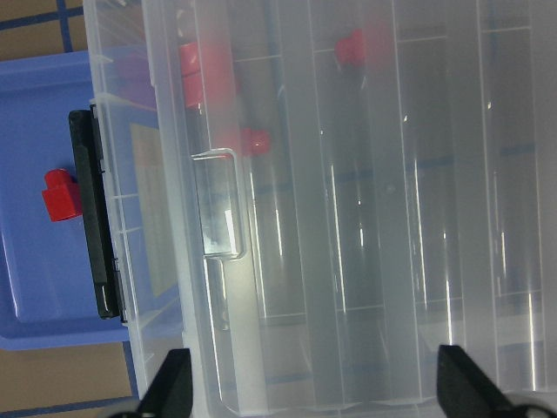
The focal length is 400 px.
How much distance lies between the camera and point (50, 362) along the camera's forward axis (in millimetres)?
502

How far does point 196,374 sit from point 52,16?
428mm

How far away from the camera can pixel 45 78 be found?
45.9 cm

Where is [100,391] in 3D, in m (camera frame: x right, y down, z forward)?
(-0.226, 0.226, 0.504)

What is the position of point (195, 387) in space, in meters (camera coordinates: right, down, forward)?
(-0.063, 0.130, 0.297)

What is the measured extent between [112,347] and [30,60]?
0.346m

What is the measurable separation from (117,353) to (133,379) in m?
0.038

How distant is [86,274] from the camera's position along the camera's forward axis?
0.487 meters

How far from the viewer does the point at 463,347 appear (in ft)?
0.899

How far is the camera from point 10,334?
47.9cm

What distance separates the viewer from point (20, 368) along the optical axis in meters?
0.505

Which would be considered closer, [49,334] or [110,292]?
[110,292]

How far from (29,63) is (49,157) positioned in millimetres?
105

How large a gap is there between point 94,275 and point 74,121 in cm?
12.8

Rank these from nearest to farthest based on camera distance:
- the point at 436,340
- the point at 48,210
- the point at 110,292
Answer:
the point at 436,340 < the point at 110,292 < the point at 48,210

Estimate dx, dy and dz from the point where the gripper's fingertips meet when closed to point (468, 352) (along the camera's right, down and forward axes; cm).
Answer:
(11.6, 3.9, 11.5)

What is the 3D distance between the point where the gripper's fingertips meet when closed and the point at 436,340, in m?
0.150

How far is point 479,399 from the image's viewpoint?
113 millimetres

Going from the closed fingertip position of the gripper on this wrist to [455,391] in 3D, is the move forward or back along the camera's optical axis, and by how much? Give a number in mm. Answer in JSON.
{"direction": "back", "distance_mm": 31}

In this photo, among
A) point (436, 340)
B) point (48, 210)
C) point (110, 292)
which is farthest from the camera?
point (48, 210)

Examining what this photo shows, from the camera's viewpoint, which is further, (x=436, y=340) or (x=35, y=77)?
(x=35, y=77)

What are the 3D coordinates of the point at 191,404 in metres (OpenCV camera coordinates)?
(-0.032, 0.069, 0.145)

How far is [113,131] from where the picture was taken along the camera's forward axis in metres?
0.308

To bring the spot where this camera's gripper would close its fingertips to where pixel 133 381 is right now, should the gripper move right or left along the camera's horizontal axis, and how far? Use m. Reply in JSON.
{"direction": "left", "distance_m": 0.196}

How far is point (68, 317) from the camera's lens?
1.618 feet

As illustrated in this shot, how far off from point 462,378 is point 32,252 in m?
0.509
